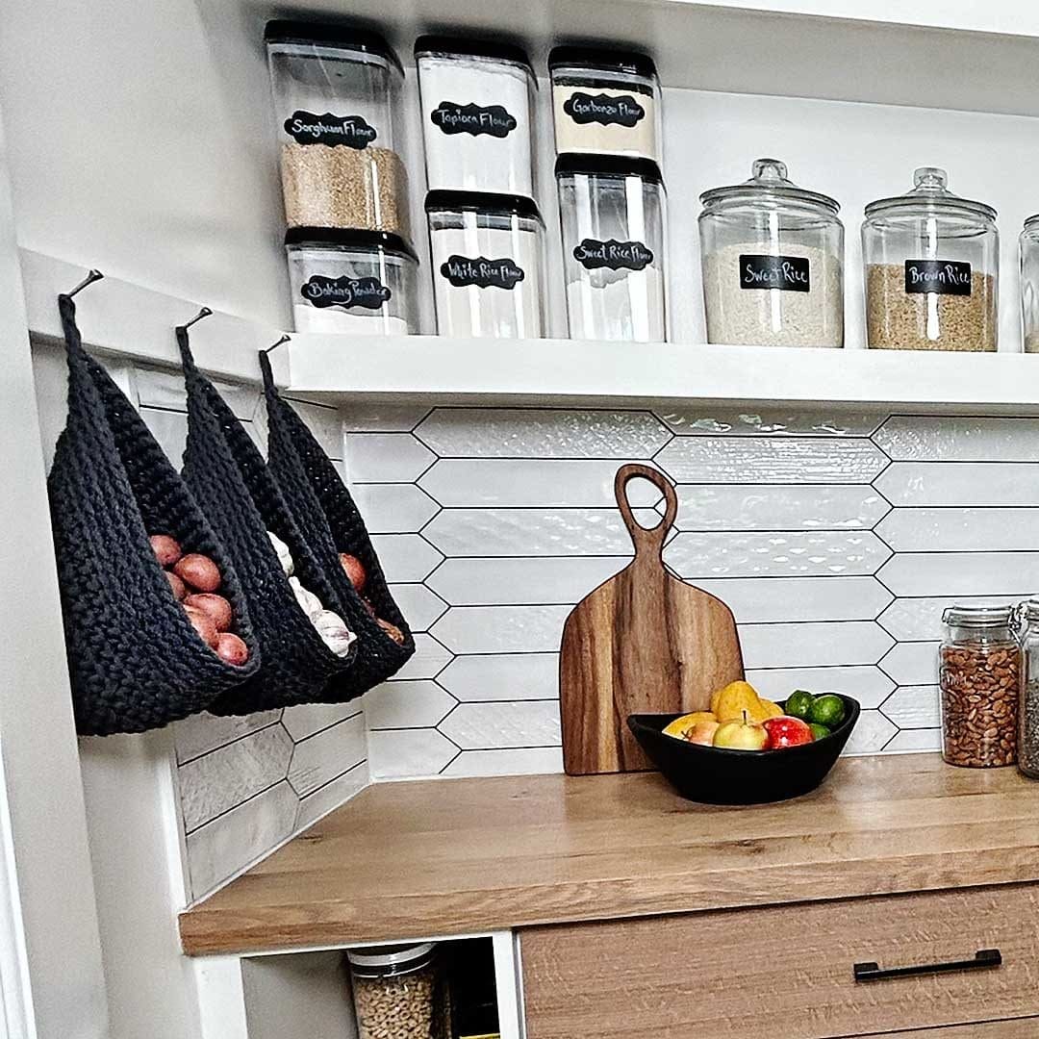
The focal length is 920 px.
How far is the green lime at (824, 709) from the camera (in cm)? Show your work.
Endpoints: (808, 711), (845, 711)
Real size: about 5.6 cm
Apparent size = 845 - 808 = 37 px
Distance from the camera = focal length * real size / apparent size = 920 * 5.6 / 37 = 139.2 cm
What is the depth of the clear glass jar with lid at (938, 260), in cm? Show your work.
Endpoints: (929, 167), (929, 350)
Real size: about 27.7 cm
Apparent size = 350 - 167 = 183 px
Distance from the camera = focal length * real size / apparent size = 920 * 27.7 / 183 = 139.3 cm
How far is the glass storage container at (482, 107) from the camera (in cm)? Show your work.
Endpoints: (474, 39), (474, 192)
Real size: about 21.6 cm
Apparent size = 192 - 39 = 153 px
Distance from the camera = focal length * real size / apparent size = 920 * 21.6 / 153 = 129.9 cm
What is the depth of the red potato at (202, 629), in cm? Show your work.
Endpoints: (184, 605), (216, 648)
Real size: about 4.9 cm
Apparent size = sqrt((216 - 184)^2 + (648 - 605)^2) = 54 px
Distance from the camera = focal length * real size / apparent size = 920 * 4.9 / 54 = 83.5 cm
